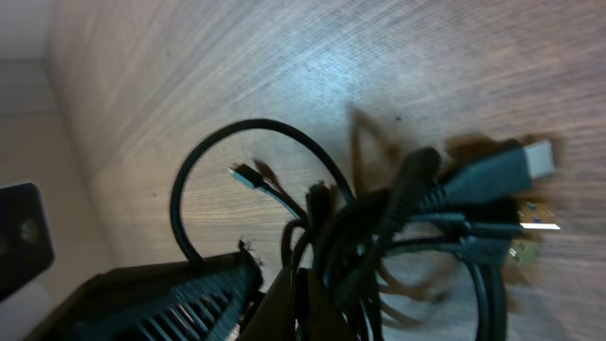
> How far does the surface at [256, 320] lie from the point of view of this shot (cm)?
6.2 cm.
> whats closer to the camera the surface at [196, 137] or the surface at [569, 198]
The surface at [569, 198].
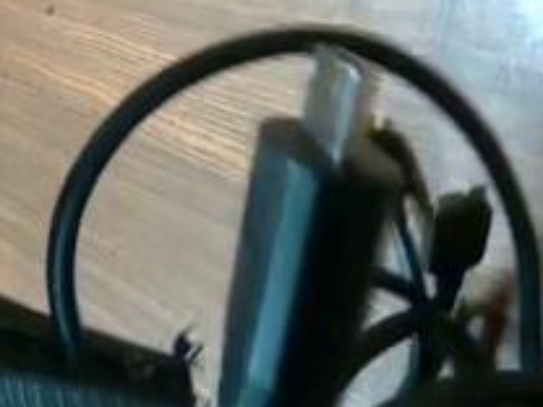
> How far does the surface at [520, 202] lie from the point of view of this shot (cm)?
20.6 cm.
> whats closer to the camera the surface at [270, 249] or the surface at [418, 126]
The surface at [270, 249].
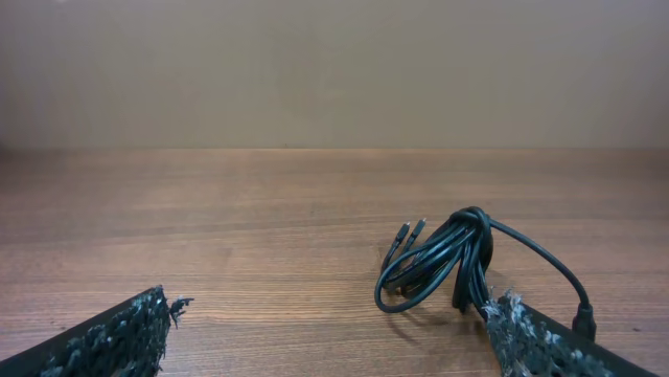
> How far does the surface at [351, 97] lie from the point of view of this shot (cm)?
58.6 cm.
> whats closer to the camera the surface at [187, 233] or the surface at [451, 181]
The surface at [187, 233].
